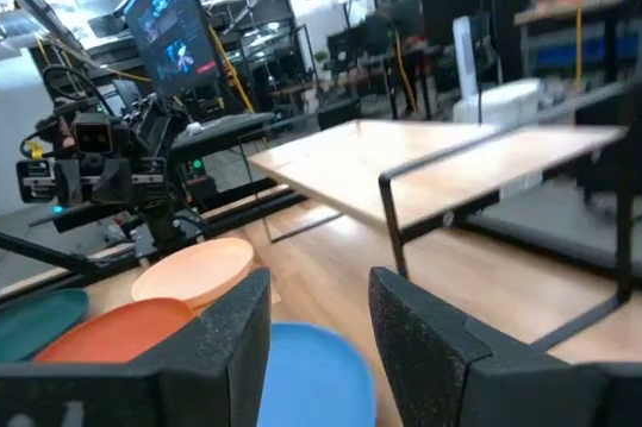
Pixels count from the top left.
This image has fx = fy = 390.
For the blue plate at pixel column 318, row 393, give the up-or-down offset from the gripper's boresight in the wrist image. [cm] Round it.
Down 18 cm
Along the approach axis only, how far from the fingertips to the blue plate at pixel column 318, row 393? [cm] Round it.
14 cm
